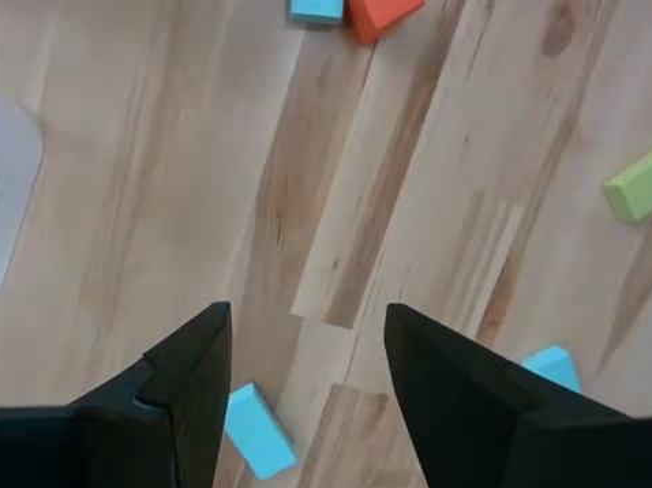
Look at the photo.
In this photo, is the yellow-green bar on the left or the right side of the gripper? right
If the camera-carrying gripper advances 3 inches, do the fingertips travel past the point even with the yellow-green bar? no
